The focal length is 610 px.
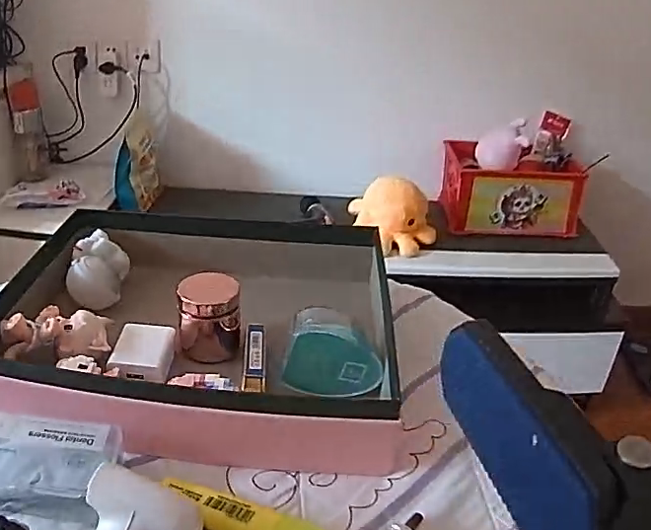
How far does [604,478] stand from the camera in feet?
0.259

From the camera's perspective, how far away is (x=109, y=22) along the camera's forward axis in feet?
4.404

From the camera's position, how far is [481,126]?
146.9 centimetres

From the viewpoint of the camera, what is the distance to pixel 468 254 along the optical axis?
1.298 m

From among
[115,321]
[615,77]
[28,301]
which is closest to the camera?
[28,301]

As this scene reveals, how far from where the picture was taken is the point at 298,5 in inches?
52.57

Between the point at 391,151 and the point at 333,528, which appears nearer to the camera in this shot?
the point at 333,528

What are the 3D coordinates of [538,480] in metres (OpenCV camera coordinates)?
(0.035, 0.035, 0.089)

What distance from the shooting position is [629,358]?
1.588 m

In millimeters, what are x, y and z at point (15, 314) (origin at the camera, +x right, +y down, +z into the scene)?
(-222, 43, 403)

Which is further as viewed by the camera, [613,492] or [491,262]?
[491,262]

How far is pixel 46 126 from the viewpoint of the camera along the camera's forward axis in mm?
1448

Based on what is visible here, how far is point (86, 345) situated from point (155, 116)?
1.176 metres

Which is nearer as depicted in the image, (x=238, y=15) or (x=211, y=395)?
(x=211, y=395)

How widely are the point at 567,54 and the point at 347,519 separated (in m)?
1.382

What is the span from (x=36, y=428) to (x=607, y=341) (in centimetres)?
127.6

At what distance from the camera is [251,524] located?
29.8cm

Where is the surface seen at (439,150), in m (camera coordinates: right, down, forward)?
(0.291, -0.275, 1.496)

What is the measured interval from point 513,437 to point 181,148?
4.880 feet

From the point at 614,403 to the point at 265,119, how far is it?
3.843 ft

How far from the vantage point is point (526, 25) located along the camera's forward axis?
1355mm

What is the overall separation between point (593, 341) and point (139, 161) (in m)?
1.136

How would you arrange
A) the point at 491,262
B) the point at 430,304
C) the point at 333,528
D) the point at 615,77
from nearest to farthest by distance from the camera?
1. the point at 333,528
2. the point at 430,304
3. the point at 491,262
4. the point at 615,77
